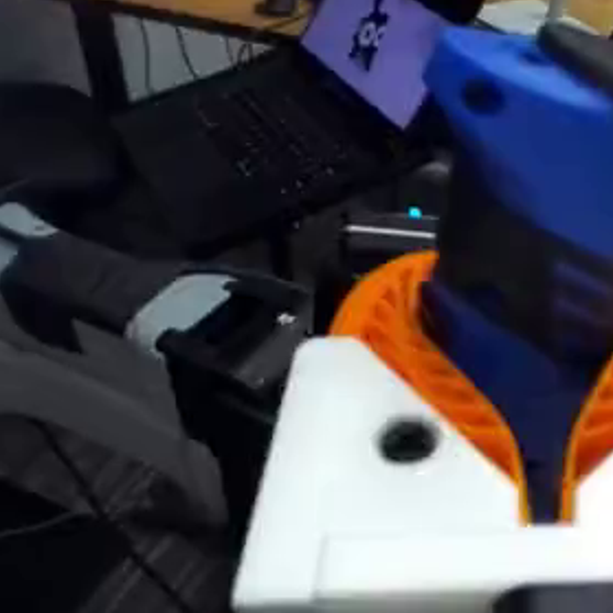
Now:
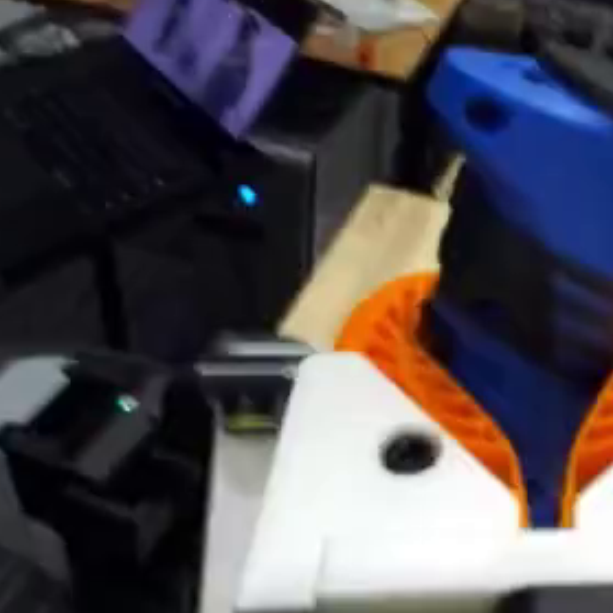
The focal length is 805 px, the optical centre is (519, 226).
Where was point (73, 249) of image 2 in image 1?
[250, 233]
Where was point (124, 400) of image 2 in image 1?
[282, 317]
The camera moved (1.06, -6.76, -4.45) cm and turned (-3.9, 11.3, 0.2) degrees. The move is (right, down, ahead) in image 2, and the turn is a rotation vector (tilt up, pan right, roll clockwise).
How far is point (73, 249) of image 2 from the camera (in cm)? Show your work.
Match in image 1: (250, 233)
Lens distortion: small
Corrected for the turn = (250, 233) rotated by (3.9, -11.3, -0.2) degrees = (58, 177)
Shift in y = 177 - 249 = -72 px
Pixels from centre = 177 - 226 = -49 px
Depth = (focal length * move down - pixels from centre * move ahead) / shift = (805 * (-6.76) - (-49) * (-4.45)) / (-72) = (-5441.8 - 218.05) / (-72) = -5659.85 / (-72) = 78.6 cm
